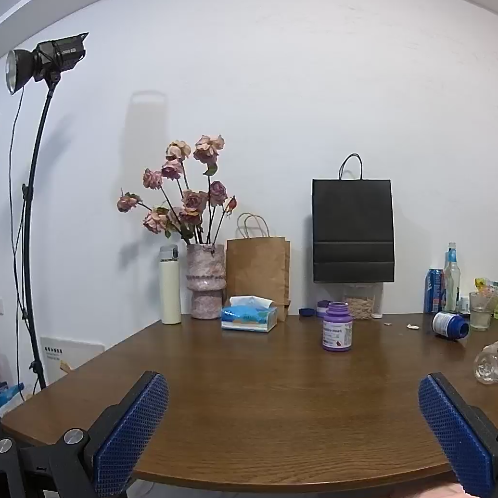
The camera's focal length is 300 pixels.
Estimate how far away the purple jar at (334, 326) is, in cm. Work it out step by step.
Real size ≈ 6.4 cm
Endpoints: (322, 326), (352, 327)
Size in the image = √((352 - 322)² + (327 - 326)²) = 30 px
Distance from the camera = focal length · real size / size in the image = 300 · 6.4 / 30 = 64.0 cm
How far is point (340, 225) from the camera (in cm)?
88.4
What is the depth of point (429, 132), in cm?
96.9
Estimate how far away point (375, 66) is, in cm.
93.3
